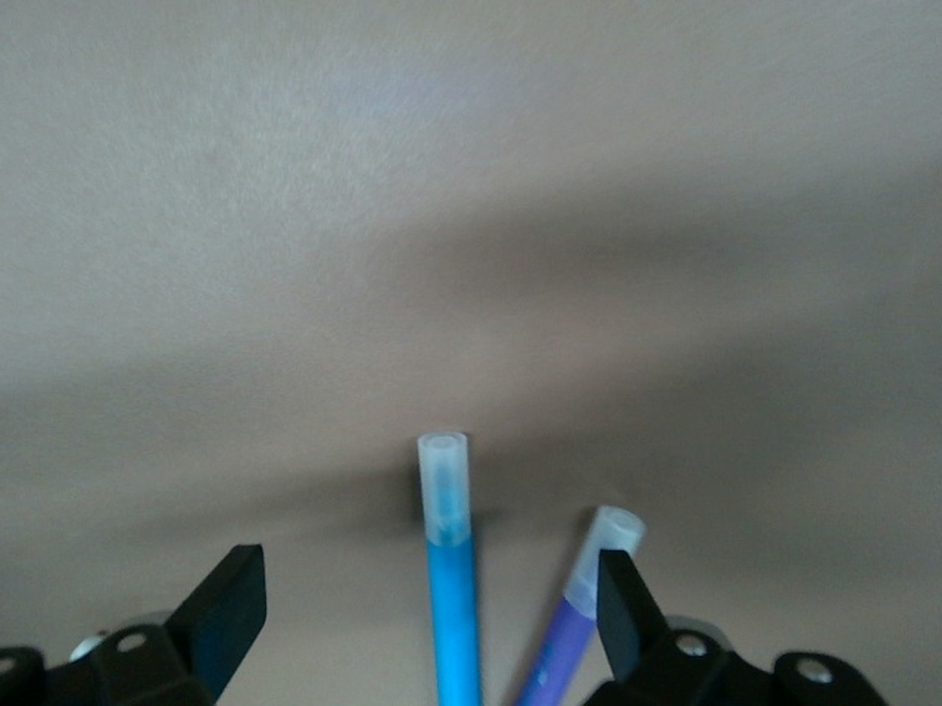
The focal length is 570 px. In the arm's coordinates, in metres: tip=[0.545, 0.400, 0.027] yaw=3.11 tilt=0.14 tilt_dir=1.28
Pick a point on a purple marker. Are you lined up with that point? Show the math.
Purple marker: pixel (577, 633)
Where the gripper would land: (443, 520)
Error right in the picture ≈ 0.045 m
Error up in the picture ≈ -0.046 m
Picture right, in the arm's axes = (cos(yaw), sin(yaw)) = (cos(3.11), sin(3.11)) = (-1.000, 0.032)
Picture up, in the arm's axes = (-sin(yaw), cos(yaw)) = (-0.032, -1.000)
Move = error right × picture right + error up × picture up = 0.045 × (-1.000, 0.032) + (-0.046) × (-0.032, -1.000) = (-0.044, 0.047) m
Target = tip + move = (0.545, 0.400) + (-0.044, 0.047) = (0.501, 0.447) m
Distance to move = √((-0.044)² + 0.047²) = 0.064 m
Lined up (within 0.02 m)? 0.064 ≥ 0.02, so no
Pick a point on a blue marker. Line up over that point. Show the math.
Blue marker: pixel (451, 586)
Where the gripper would land: (443, 520)
Error right in the picture ≈ 0.002 m
Error up in the picture ≈ -0.026 m
Picture right, in the arm's axes = (cos(yaw), sin(yaw)) = (cos(3.11), sin(3.11)) = (-1.000, 0.032)
Picture up, in the arm's axes = (-sin(yaw), cos(yaw)) = (-0.032, -1.000)
Move = error right × picture right + error up × picture up = 0.002 × (-1.000, 0.032) + (-0.026) × (-0.032, -1.000) = (-0.001, 0.026) m
Target = tip + move = (0.545, 0.400) + (-0.001, 0.026) = (0.544, 0.426) m
Distance to move = √((-0.001)² + 0.026²) = 0.026 m
Lined up already (within 0.02 m)? 0.026 ≥ 0.02, so no
